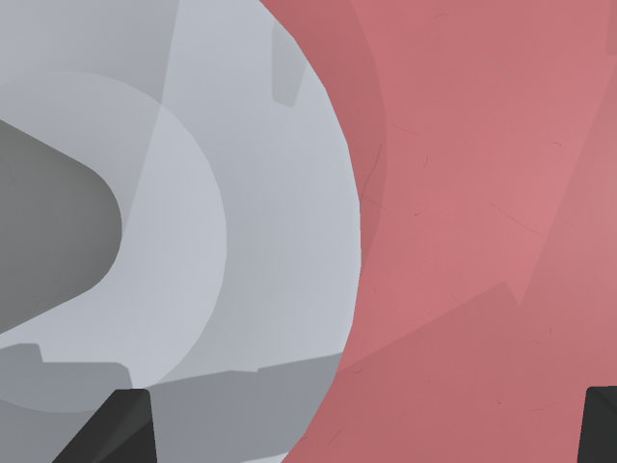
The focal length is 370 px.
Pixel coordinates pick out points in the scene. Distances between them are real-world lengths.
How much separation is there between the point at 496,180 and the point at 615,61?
6.0 centimetres

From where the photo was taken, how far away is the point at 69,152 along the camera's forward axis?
14.5cm

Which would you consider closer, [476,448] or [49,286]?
[49,286]

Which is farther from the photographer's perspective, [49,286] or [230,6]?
[230,6]

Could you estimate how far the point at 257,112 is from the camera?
0.131 m

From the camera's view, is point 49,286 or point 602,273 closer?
point 49,286

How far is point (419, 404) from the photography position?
139 millimetres

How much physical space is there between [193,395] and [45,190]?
8.5 cm

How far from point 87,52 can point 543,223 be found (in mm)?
181

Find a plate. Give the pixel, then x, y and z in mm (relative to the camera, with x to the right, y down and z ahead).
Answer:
(199, 226), at (-41, -2, 141)

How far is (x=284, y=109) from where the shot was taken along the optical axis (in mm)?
129

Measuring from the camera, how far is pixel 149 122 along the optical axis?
14.2cm

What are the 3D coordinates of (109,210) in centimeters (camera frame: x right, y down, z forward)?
(-7.1, -0.7, 13.3)

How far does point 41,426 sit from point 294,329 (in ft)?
0.349

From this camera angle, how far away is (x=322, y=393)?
12.4 centimetres

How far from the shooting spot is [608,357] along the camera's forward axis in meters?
0.134

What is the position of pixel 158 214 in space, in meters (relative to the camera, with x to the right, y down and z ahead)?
(-0.057, -0.006, 0.142)

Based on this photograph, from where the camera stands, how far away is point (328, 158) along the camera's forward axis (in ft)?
0.412
